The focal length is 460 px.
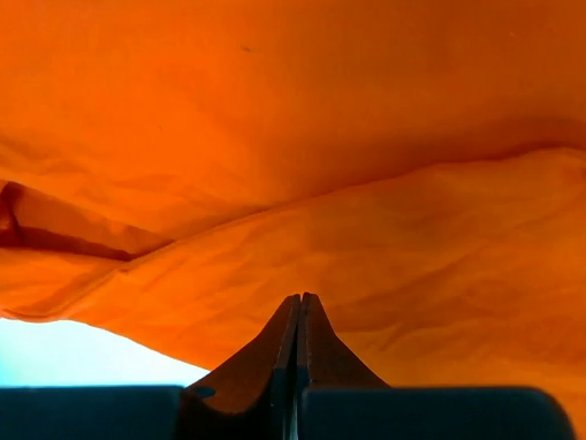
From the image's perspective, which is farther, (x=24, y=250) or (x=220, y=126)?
(x=24, y=250)

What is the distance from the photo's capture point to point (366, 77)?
139 millimetres

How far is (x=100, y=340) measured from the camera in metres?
0.328

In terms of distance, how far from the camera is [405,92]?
0.135 metres

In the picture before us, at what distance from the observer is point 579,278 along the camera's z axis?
13.3cm

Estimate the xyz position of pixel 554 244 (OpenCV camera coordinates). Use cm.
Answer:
(8.0, 0.7, 13.4)

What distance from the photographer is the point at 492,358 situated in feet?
0.505

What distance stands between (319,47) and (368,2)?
20mm

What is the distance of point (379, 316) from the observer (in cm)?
17.8

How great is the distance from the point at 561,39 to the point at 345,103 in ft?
0.201

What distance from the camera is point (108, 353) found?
331mm

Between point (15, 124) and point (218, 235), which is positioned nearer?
point (218, 235)

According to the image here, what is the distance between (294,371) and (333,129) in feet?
0.290

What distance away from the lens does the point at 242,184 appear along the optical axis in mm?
190

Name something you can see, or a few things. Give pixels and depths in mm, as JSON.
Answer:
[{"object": "orange cloth", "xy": [294, 103], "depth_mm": 155}]

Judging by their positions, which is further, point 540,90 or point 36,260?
point 36,260

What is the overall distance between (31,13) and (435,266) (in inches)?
7.75

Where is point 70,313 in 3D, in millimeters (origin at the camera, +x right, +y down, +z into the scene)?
(-119, 51, 247)
